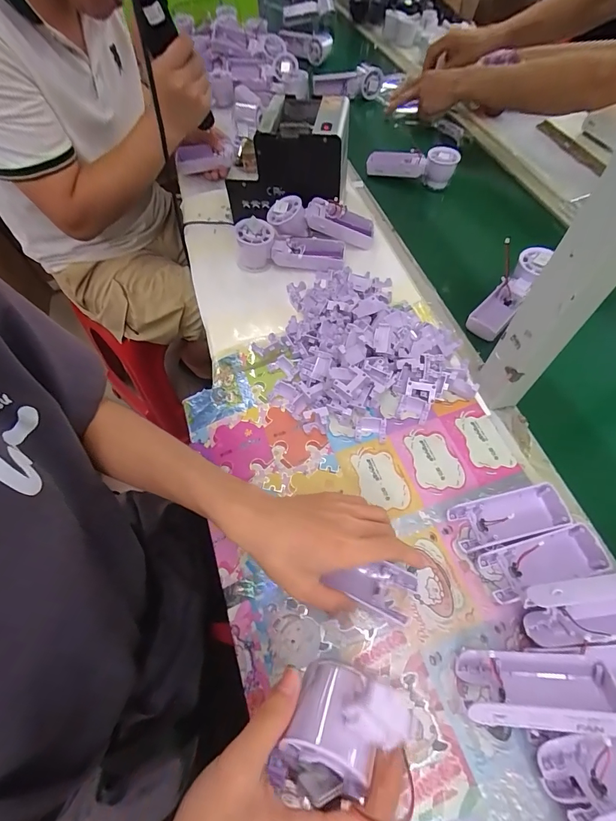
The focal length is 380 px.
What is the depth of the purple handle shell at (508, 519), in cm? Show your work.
Edge pixels: (456, 539), (565, 506)
Real span ≈ 11.4 cm
Span in pixels = √((565 − 456)² + (539 − 506)²) = 114 px
Depth = focal length × real span ÷ span in pixels = 380 × 11.4 ÷ 114 = 38.0 cm
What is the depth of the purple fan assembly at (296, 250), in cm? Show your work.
Edge pixels: (236, 245), (344, 245)
Real span ≈ 16.5 cm
Span in pixels = 344 − 236 = 108 px
Depth = focal length × real span ÷ span in pixels = 380 × 16.5 ÷ 108 = 58.1 cm
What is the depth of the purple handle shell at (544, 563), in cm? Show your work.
Edge pixels: (484, 581), (601, 544)
Real span ≈ 11.6 cm
Span in pixels = √((601 − 484)² + (581 − 544)²) = 123 px
Depth = focal length × real span ÷ span in pixels = 380 × 11.6 ÷ 123 = 35.8 cm
